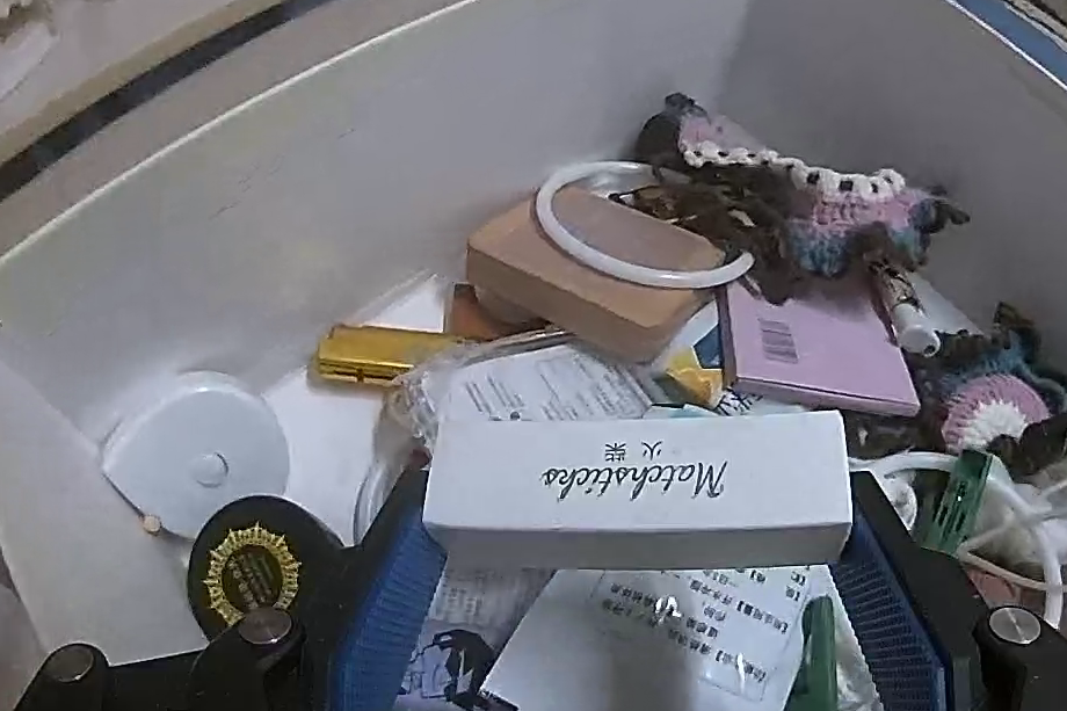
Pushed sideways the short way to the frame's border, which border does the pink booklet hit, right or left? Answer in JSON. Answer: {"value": "right"}
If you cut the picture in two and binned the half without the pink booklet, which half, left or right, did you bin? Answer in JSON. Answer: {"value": "left"}
